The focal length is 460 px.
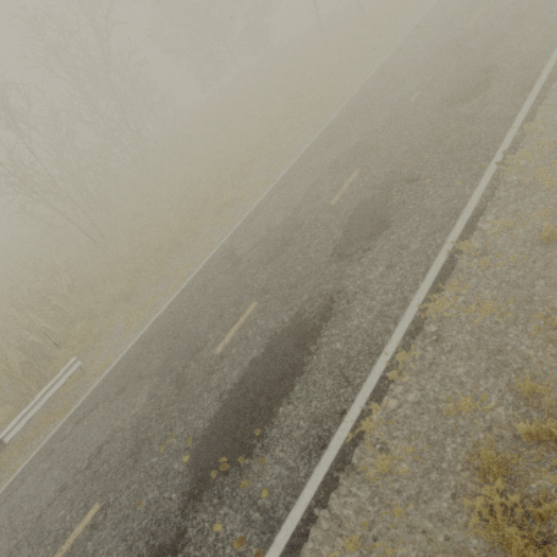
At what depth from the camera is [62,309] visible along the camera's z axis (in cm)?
1591

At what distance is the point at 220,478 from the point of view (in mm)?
7388

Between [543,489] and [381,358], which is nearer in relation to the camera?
[543,489]

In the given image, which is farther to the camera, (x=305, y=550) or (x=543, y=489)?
(x=305, y=550)

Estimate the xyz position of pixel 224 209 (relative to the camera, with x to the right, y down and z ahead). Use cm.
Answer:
(-204, -251, 1660)

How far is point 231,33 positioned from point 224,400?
102ft

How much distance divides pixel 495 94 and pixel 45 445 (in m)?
14.3

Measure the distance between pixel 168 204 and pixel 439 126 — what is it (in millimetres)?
11585

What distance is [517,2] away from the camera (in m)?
16.5

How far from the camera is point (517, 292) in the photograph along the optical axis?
7.69 metres

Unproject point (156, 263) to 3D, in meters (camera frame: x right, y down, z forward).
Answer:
(-4.24, -0.54, 15.48)

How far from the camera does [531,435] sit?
19.3ft

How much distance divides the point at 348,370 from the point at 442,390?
1.49 m

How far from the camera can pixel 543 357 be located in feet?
21.9

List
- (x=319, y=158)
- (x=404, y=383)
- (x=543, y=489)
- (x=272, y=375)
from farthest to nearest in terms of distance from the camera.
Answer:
(x=319, y=158) → (x=272, y=375) → (x=404, y=383) → (x=543, y=489)

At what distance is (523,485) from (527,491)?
0.24 ft

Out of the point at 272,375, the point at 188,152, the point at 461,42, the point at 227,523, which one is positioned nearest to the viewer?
the point at 227,523

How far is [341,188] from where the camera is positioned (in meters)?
12.7

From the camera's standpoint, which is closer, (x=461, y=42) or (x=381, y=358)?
(x=381, y=358)

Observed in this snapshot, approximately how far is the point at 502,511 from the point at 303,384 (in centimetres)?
337

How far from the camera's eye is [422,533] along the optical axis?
5720 mm

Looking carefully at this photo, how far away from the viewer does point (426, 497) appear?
236 inches

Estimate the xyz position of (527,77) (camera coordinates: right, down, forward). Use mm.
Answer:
(6246, -5146, 12362)
